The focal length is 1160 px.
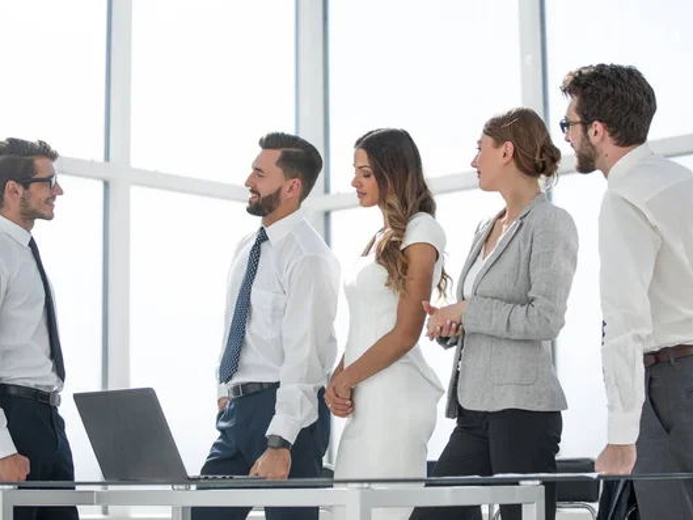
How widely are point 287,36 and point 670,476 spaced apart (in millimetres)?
5358

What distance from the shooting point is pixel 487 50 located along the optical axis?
20.5ft

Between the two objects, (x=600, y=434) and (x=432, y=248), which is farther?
(x=600, y=434)

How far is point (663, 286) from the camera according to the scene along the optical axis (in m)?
2.57

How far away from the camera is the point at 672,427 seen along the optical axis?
2502 mm

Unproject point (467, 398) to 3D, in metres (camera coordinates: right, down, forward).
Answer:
(0.31, 0.36, 2.96)

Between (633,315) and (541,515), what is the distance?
464 mm

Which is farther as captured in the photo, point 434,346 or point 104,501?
point 434,346

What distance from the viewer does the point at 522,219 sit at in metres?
3.01

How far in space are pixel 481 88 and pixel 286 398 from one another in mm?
3334

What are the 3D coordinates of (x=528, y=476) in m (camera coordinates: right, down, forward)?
(0.36, 0.42, 2.27)

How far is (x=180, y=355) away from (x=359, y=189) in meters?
3.17

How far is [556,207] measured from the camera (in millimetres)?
3011

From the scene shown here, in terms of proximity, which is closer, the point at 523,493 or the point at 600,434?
the point at 523,493

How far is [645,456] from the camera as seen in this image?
2.54 m

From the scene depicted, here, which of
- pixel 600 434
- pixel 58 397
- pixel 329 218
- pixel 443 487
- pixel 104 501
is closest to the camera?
pixel 443 487

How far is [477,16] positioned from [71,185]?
237 cm

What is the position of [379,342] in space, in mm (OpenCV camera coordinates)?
(89, 225, 3153)

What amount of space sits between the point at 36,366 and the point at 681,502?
219cm

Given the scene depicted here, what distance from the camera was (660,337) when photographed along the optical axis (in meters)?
2.54

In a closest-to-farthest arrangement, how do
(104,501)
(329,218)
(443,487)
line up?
(443,487)
(104,501)
(329,218)

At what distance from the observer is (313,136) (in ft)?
22.8

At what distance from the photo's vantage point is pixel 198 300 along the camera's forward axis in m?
6.41
